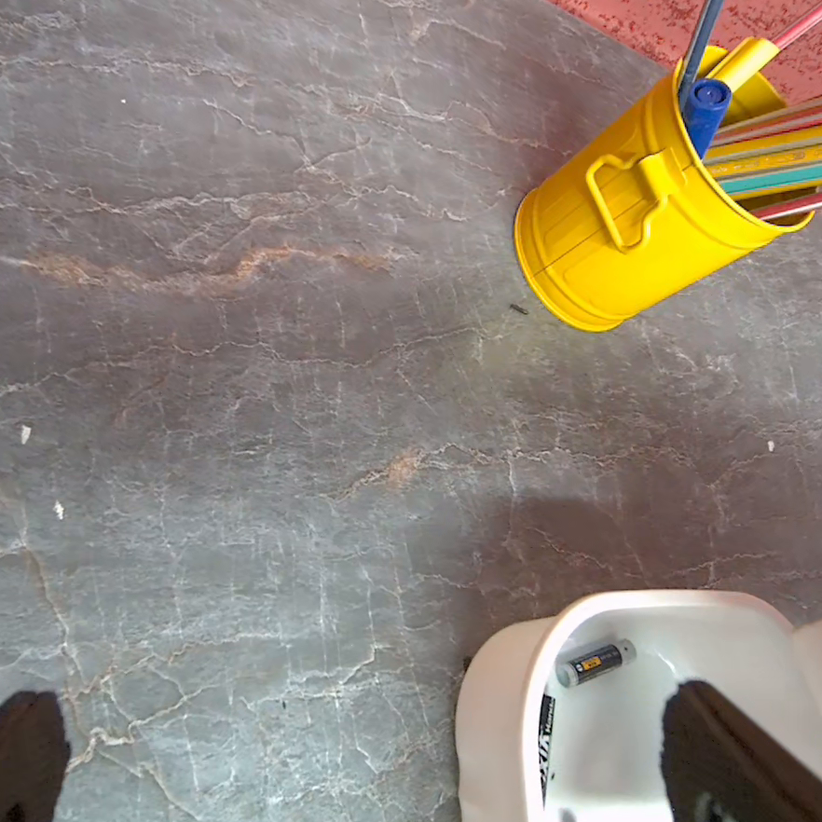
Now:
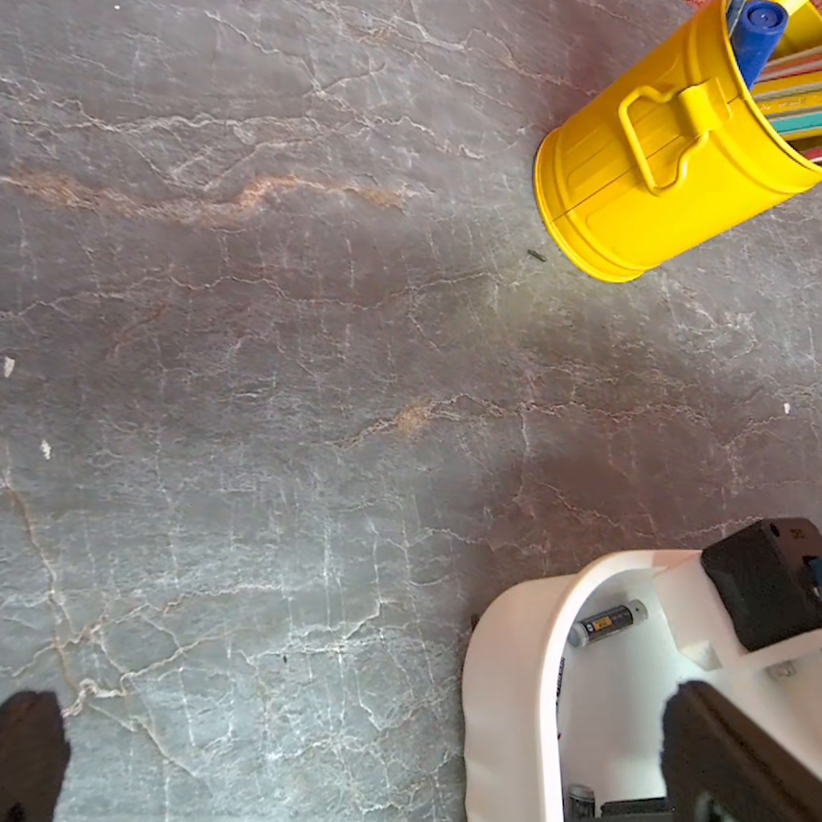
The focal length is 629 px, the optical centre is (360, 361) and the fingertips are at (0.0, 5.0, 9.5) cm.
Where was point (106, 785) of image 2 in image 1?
out of view
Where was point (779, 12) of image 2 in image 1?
[723, 89]
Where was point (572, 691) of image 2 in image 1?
[562, 731]
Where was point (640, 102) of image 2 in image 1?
[605, 169]
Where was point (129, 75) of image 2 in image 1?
[134, 162]
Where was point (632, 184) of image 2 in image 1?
[602, 242]
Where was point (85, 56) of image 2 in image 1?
[94, 147]
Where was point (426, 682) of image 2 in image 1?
[421, 725]
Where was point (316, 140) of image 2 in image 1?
[307, 211]
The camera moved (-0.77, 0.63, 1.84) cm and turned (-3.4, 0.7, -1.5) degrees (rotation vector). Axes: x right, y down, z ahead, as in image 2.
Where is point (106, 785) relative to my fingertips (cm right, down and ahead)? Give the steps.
In image 1: out of view, so can't triangulate
Depth ≈ 19.3 cm
Right of the camera ≈ -7.8 cm
Down from the camera ≈ 12.2 cm
Offset = (right, down, depth) - fingertips = (-7.8, 12.2, 19.3) - (0.0, 5.0, 9.5) = (-7.8, 7.2, 9.8) cm
Between the fingers? no
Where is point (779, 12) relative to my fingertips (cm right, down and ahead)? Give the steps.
In image 1: (723, 89)
Lens distortion: small
Corrected for the turn = (723, 89) rotated by (3.4, -0.7, 1.5) degrees = (730, 55)
Shift in x = 730 - 779 = -49 px
Pixels from centre = 730 - 360 = 370 px
Depth = (focal length * move right - pixels from centre * move ahead) / shift = (629 * (-0.77) - 370 * 1.84) / (-49) = (-484.33 - 680.8) / (-49) = -1165.13 / (-49) = 23.8 cm
Right of the camera ≈ 15.9 cm
Down from the camera ≈ -12.4 cm
Offset = (right, down, depth) - fingertips = (15.9, -12.4, 23.8) - (0.0, 5.0, 9.5) = (15.9, -17.4, 14.3) cm
Between the fingers? no
